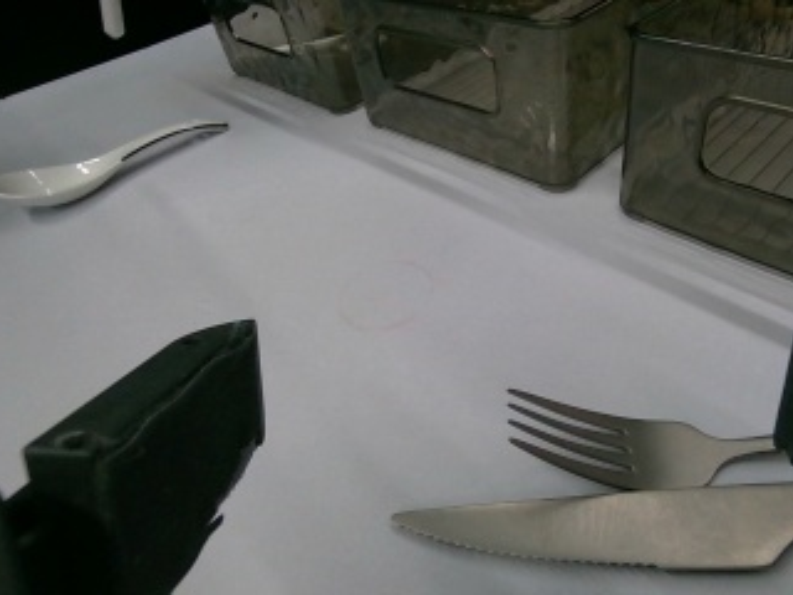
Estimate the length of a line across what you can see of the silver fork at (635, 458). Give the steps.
True size ~ 2.2 cm
Endpoints: (630, 489), (643, 419)
Size in pixels = sqrt((643 - 630)**2 + (489 - 419)**2) = 71 px
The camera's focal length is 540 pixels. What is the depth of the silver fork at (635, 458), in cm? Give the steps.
Distance = focal length * true size / size in pixels = 540 * 2.2 / 71 = 16.7 cm
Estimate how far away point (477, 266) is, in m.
0.226
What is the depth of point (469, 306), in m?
0.210
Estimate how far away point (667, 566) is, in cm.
13.4
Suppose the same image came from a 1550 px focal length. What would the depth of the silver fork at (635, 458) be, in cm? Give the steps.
Distance = focal length * true size / size in pixels = 1550 * 2.2 / 71 = 48.0 cm
